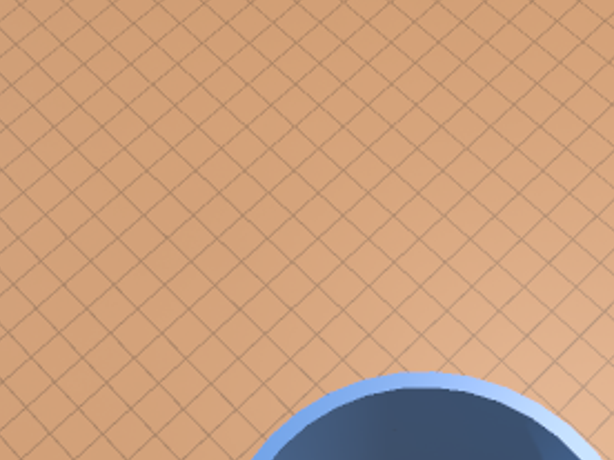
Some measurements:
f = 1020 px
does pixel x=612, y=43 sit closer to the lens than pixel x=201, y=458 does

no

Range to pixel x=243, y=261? Reply in plain English.

I'd say 295mm.

From the camera's point of view, how much farther is pixel x=401, y=7 than pixel x=150, y=343? Reply in plain English.

My estimate is 44mm.

How far is pixel x=130, y=385 to pixel x=401, y=7? Reply in plain English.

About 145mm, straight-line.

Checking: how far is pixel x=23, y=347 from pixel x=150, y=343? Reply in plain English.

About 36mm.

Depth of pixel x=23, y=347 from the viewer? Reply in plain English.

The camera is 285mm from pixel x=23, y=347.

Compute the depth of pixel x=130, y=385 in camera coordinates. Reply in plain English.

It's roughly 280mm from the lens.

How far would I have to move to get from pixel x=243, y=261 to pixel x=612, y=43 in a straight line? Reply in plain English.

132mm

